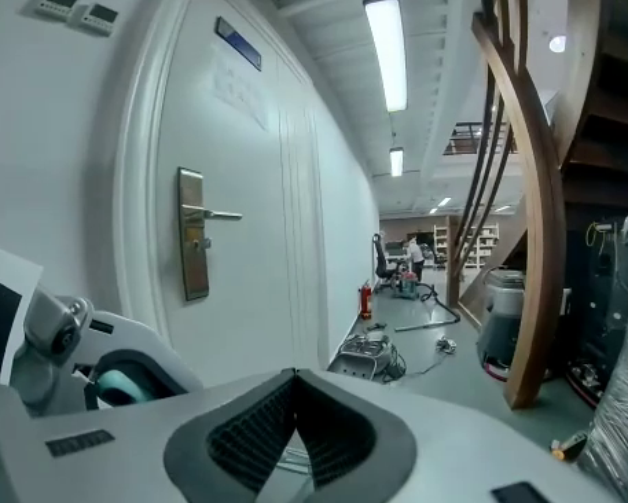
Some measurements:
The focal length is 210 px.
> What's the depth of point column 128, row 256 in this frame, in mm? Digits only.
333
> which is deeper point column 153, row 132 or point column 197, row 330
point column 197, row 330
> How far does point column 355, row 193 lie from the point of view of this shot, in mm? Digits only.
2675
